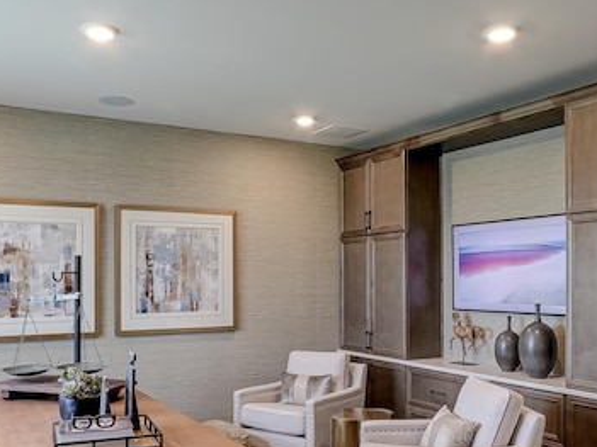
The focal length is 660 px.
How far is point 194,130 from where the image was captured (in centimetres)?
562

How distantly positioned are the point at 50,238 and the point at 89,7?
2.29 meters

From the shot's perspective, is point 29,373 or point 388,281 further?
point 388,281

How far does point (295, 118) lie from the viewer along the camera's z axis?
17.1 ft

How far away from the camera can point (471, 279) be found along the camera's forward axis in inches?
195

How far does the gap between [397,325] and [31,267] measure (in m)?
2.75

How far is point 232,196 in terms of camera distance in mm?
5708

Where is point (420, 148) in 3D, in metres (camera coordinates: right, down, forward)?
(0.98, -0.59, 5.22)

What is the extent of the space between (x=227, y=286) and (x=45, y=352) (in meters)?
1.44

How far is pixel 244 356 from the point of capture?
5.62m

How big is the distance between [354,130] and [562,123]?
1.82 metres

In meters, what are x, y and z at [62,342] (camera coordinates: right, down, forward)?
(-1.74, 0.89, 5.06)

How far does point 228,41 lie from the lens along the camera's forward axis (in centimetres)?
361

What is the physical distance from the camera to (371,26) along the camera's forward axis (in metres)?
3.34

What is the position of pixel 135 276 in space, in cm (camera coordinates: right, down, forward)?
(-126, 42, 531)

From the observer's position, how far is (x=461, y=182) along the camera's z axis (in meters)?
5.18

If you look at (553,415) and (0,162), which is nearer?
(553,415)

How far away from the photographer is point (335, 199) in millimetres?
6171

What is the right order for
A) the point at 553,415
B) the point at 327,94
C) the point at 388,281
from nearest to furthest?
the point at 553,415, the point at 327,94, the point at 388,281

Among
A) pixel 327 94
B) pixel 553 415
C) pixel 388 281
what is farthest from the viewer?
pixel 388 281

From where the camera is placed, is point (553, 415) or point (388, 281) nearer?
point (553, 415)

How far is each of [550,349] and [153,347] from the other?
3.03 metres

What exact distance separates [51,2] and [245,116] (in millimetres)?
2146
